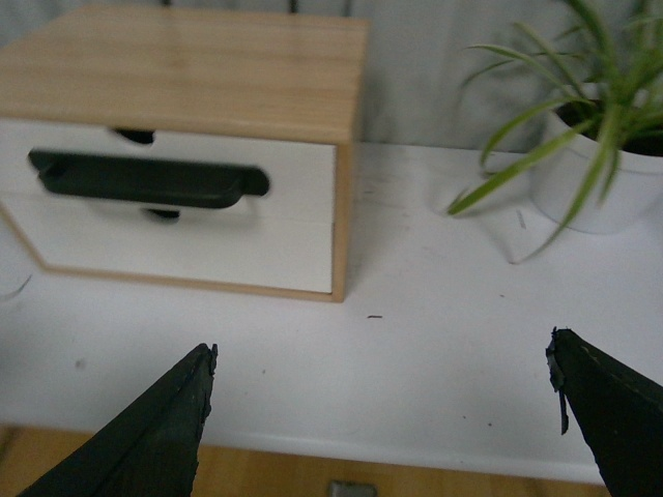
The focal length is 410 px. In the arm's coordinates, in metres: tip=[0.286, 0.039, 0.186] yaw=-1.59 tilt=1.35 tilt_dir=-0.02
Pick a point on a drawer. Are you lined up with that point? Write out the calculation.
Drawer: at (294, 167)
Spot straight below the gripper: below the image
Gap right in the image ≈ -0.036 m
Gap up in the image ≈ 0.224 m
Image right, in the arm's axes = (cos(yaw), sin(yaw)) = (cos(-1.59), sin(-1.59)) = (-0.019, -1.000)
Image up, in the arm's axes = (-sin(yaw), cos(yaw)) = (1.000, -0.019)
Move = gap right × image right + gap up × image up = -0.036 × (-0.019, -1.000) + 0.224 × (1.000, -0.019) = (0.225, 0.032) m
Goal = tip + move = (0.286, 0.039) + (0.225, 0.032) = (0.511, 0.071) m
Distance to move = √(0.225² + 0.032²) = 0.227 m
Lined up (within 0.02 m)? 0.227 ≥ 0.02, so no
